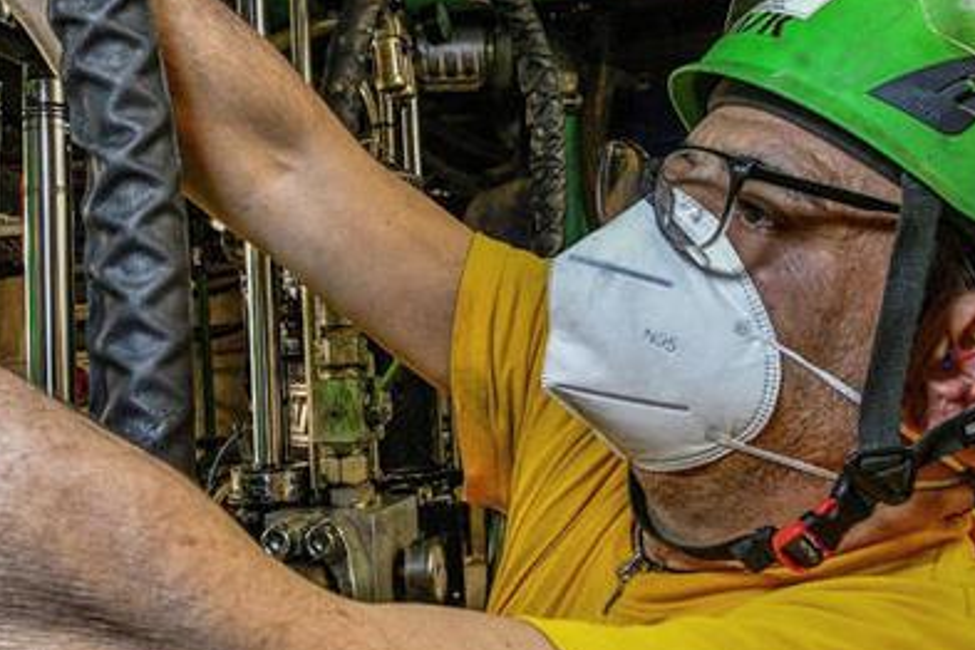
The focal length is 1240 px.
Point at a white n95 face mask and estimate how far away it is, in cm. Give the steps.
Location: (666, 346)
Opposite edges: (569, 249), (822, 477)
Apparent span = √((822 - 569)² + (477 - 249)²) = 341 px
Actual span ≈ 16.2 cm
Distance = focal length × actual span / apparent span = 1240 × 16.2 / 341 = 58.9 cm
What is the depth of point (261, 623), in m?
0.38
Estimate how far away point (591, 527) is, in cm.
70.4
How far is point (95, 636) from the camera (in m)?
0.36
